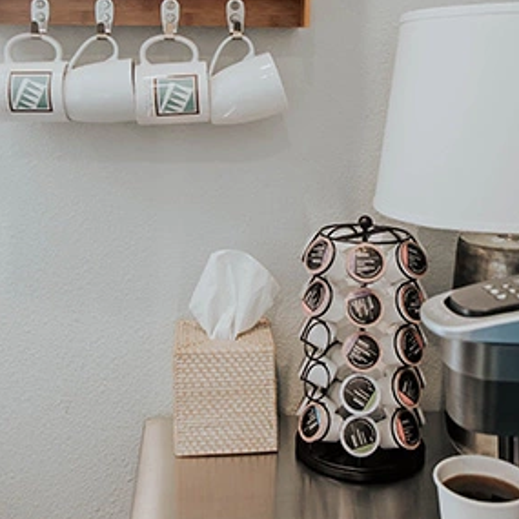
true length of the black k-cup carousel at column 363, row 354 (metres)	0.31
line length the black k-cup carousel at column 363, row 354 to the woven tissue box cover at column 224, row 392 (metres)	0.17
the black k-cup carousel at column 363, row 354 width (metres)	0.14
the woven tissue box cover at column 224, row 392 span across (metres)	0.13
